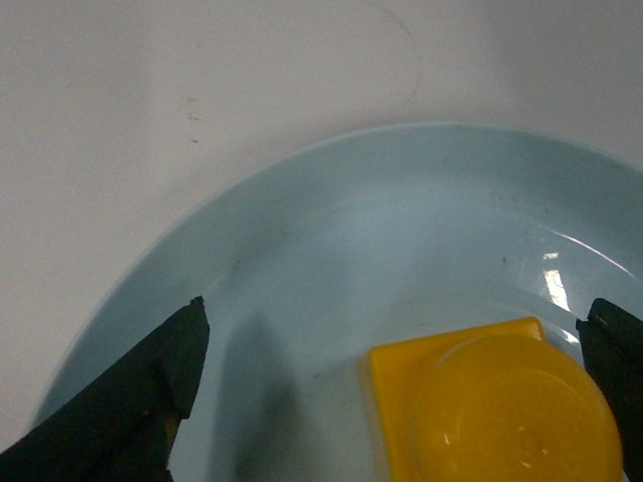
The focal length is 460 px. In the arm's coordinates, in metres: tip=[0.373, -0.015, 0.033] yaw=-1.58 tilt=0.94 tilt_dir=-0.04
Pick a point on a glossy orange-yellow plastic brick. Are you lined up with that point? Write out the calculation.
Glossy orange-yellow plastic brick: pixel (490, 407)
Where the gripper would land, going straight down: (385, 334)
Offset right in the picture ≈ 0.011 m
Offset up in the picture ≈ -0.018 m
Picture right, in the arm's axes = (cos(yaw), sin(yaw)) = (cos(-1.58), sin(-1.58)) = (-0.009, -1.000)
Picture up, in the arm's axes = (-sin(yaw), cos(yaw)) = (1.000, -0.009)
Move = offset right × picture right + offset up × picture up = 0.011 × (-0.009, -1.000) + (-0.018) × (1.000, -0.009) = (-0.018, -0.011) m
Target = tip + move = (0.373, -0.015) + (-0.018, -0.011) = (0.355, -0.026) m
Length of the move = √((-0.018)² + (-0.011)²) = 0.021 m
Lined up (within 0.02 m)? 0.021 ≥ 0.02, so no
